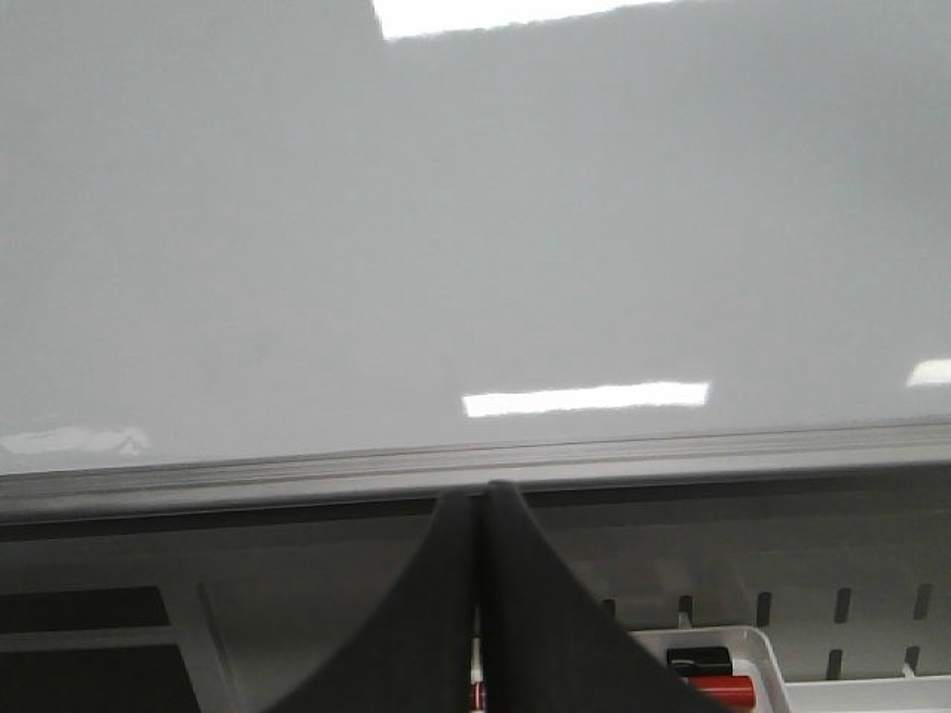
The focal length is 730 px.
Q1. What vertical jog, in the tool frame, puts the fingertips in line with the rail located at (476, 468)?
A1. 8.7 cm down.

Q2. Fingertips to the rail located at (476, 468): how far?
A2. 19.0 cm.

